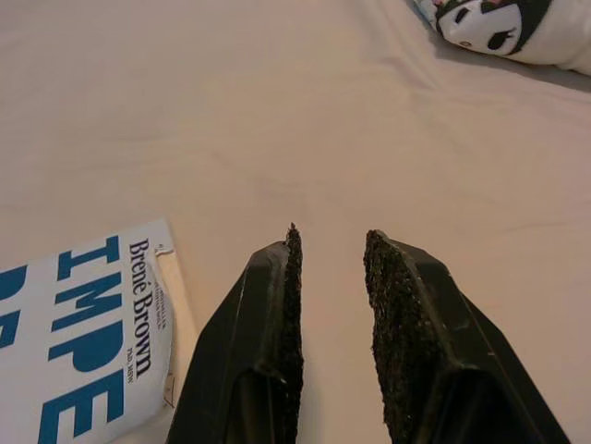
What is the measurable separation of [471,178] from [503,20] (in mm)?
153

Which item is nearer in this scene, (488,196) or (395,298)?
(395,298)

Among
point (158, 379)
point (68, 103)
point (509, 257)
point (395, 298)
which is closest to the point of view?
point (395, 298)

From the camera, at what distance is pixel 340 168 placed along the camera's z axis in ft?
0.938

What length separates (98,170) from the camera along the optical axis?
0.290 metres

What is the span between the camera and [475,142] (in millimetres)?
299

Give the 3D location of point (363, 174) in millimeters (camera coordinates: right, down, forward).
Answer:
(52, -34, 283)

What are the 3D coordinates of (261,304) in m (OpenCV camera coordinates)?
(-0.006, 0.016, 0.070)

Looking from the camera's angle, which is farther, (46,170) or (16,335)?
(46,170)

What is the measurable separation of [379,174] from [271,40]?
209mm

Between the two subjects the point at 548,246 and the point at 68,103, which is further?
the point at 68,103

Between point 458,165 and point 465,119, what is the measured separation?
53 mm

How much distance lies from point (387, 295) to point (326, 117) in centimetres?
25.7

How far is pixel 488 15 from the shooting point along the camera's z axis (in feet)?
1.053

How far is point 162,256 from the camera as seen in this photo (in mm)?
233

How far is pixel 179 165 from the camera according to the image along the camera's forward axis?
290mm

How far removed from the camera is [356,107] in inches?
12.86

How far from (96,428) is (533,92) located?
40.0 centimetres

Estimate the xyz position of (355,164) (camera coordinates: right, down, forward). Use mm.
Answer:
(47, -42, 288)

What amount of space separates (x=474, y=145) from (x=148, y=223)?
25.8 centimetres

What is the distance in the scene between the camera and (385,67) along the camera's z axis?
35.7 cm

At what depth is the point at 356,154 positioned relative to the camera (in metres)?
0.295

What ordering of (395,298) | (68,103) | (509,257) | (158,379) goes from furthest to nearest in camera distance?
1. (68,103)
2. (509,257)
3. (158,379)
4. (395,298)
